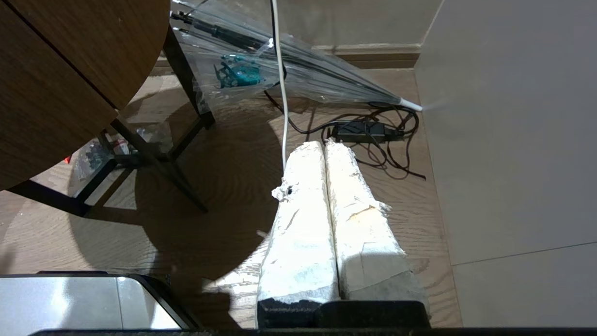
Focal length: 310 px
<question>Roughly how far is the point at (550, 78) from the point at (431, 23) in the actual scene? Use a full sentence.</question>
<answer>The distance from the point at (550, 78) to the point at (431, 23) is 401 mm.</answer>
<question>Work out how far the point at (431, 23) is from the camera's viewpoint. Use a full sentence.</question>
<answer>The depth of the point at (431, 23) is 719 mm.</answer>
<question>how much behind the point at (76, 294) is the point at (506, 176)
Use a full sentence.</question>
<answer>How much farther the point at (506, 176) is than the point at (76, 294) from the camera: 82 mm.</answer>
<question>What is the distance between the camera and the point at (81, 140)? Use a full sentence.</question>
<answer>The point at (81, 140) appears at a camera distance of 275 mm.</answer>
